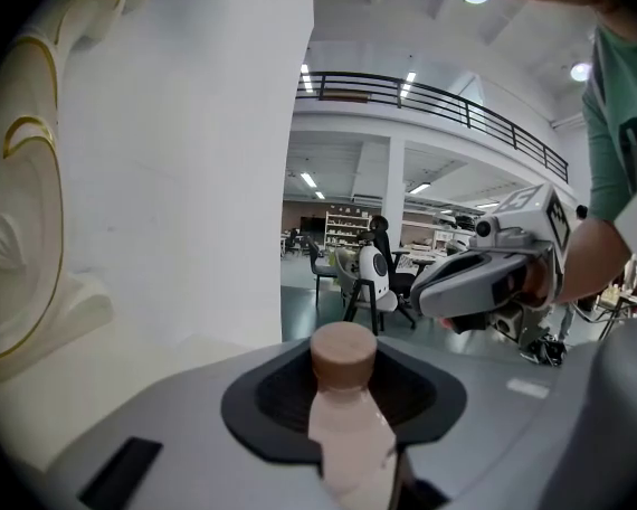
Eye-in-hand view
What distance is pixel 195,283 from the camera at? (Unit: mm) about 218 mm
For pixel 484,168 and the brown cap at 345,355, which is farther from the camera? pixel 484,168
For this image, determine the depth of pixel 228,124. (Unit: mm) about 236 mm
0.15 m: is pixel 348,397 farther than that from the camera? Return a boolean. false
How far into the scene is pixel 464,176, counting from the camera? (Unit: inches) about 104.0 in
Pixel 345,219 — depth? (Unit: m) about 4.734 m
